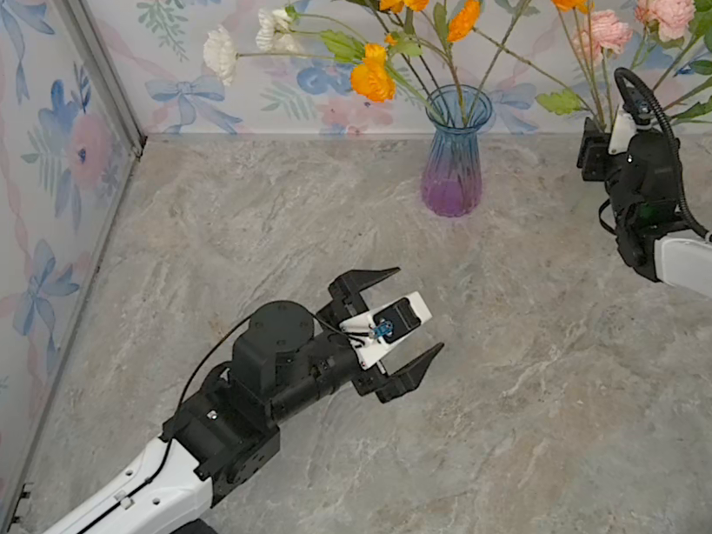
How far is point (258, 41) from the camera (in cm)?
79.2
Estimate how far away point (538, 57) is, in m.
1.126
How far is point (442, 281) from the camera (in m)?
1.043
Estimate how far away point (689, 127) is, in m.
1.270
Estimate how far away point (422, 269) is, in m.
1.056
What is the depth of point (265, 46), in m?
0.801
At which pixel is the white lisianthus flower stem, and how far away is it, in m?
(282, 30), 0.813 m
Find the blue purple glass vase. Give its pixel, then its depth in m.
(451, 187), 1.083 m
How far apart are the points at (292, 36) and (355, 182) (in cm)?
39.2
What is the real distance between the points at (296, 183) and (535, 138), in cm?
46.2
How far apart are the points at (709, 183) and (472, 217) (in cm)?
44.2
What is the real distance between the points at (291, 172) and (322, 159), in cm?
6.1
